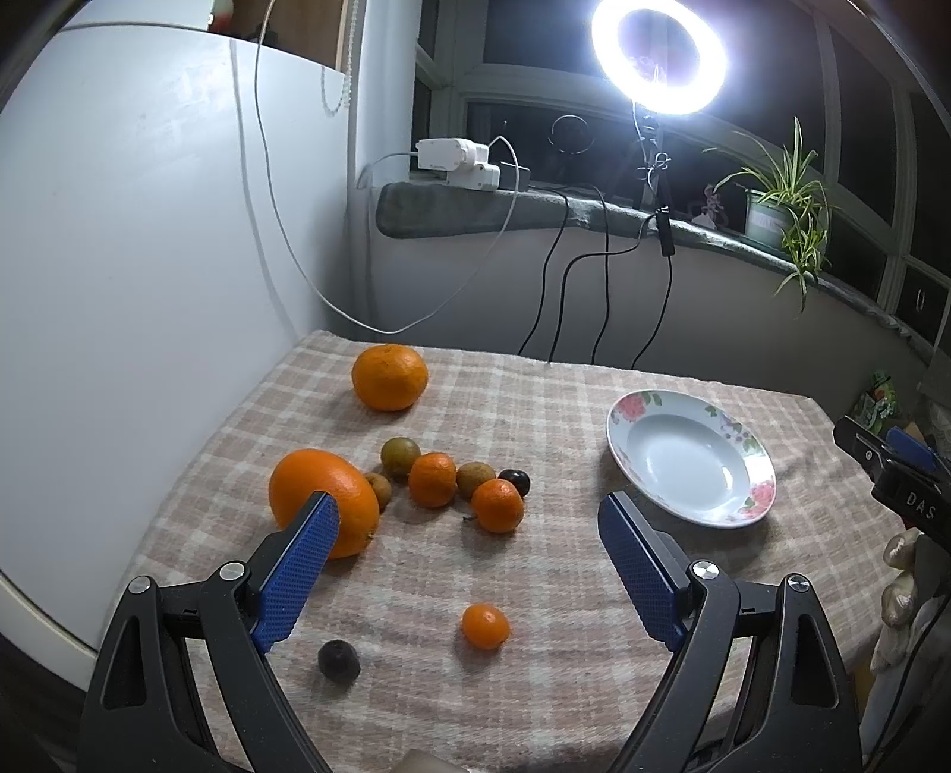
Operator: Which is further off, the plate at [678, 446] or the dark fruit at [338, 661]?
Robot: My answer is the plate.
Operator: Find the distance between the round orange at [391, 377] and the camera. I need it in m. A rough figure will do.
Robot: It's about 0.32 m away.
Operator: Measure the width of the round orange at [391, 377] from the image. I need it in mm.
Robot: Just about 72 mm.
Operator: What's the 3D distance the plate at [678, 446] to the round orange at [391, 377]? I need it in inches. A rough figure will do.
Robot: It's about 11 in.
